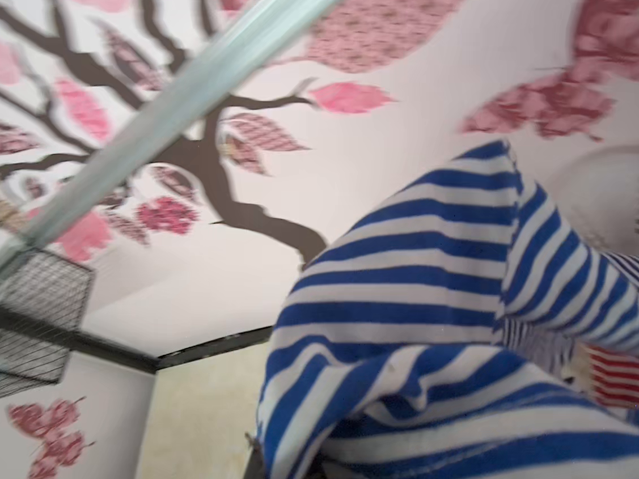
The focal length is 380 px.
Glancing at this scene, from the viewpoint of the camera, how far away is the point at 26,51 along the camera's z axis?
11.90 inches

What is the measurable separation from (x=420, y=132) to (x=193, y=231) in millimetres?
321

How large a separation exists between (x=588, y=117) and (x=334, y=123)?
0.798ft

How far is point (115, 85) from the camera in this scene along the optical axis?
334mm

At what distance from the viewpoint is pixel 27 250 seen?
47.3 centimetres

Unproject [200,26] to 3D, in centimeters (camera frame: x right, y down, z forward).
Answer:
(-9.7, -15.9, 29.8)

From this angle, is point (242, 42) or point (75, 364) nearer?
point (242, 42)

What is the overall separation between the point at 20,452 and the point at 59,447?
0.067 m

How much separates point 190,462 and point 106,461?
24.5cm

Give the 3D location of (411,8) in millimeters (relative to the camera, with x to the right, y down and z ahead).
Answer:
(69, -167, 305)

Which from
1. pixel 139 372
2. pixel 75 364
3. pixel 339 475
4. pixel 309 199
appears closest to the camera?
pixel 339 475

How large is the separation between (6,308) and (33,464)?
28.5cm

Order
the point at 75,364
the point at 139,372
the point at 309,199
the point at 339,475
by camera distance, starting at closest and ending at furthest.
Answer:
the point at 339,475
the point at 309,199
the point at 75,364
the point at 139,372

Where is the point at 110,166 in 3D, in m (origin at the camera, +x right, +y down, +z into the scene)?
(-0.212, -0.069, 0.367)

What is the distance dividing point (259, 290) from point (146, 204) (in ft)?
0.847

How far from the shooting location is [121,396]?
84.6 cm

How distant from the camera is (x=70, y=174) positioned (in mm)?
423

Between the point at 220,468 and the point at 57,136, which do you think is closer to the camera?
the point at 57,136

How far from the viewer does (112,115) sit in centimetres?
36.1

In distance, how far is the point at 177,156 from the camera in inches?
16.35

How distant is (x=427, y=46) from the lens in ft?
1.086

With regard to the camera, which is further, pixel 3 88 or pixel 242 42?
pixel 3 88

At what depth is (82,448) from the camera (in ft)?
2.462
